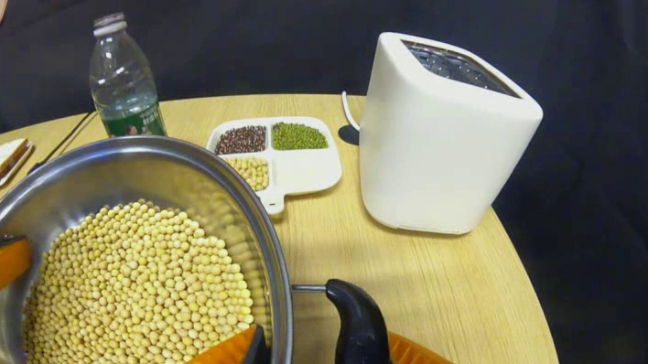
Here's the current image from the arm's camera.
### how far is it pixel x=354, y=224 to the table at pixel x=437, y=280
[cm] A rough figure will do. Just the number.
8

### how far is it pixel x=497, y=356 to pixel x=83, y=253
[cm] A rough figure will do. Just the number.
30

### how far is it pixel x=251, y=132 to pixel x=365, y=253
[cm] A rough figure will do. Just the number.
20

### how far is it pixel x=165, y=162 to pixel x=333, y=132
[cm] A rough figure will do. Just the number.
21

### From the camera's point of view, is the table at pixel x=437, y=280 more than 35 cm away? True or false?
false

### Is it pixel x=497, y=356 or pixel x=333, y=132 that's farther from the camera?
pixel x=333, y=132

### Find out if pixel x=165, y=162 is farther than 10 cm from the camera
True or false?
true

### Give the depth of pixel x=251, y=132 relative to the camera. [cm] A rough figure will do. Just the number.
32

